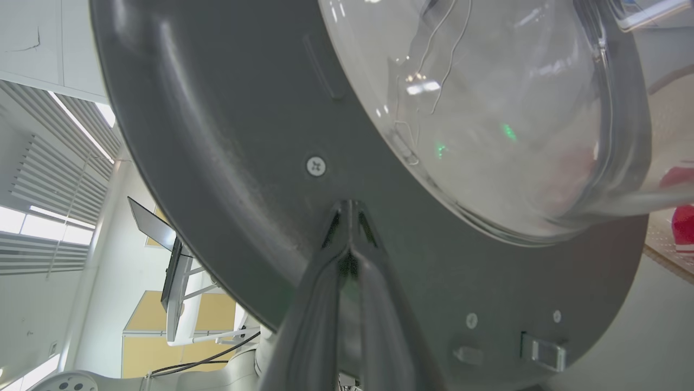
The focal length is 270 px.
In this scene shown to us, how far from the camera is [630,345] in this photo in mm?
409
